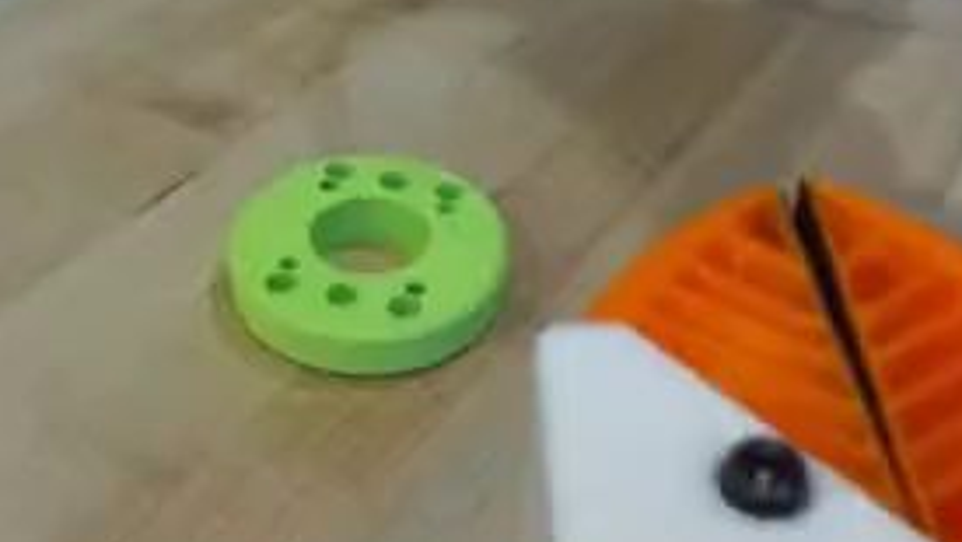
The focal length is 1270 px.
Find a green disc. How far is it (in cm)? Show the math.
Location: (369, 257)
Edges: (229, 265), (508, 265)
Size in pixels = 508 - 229 = 279 px
True size ≈ 8.5 cm
Distance = focal length × true size / size in pixels = 1270 × 8.5 / 279 = 38.7 cm
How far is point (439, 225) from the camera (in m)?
0.407
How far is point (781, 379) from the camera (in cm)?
13.1
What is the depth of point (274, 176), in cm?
45.3
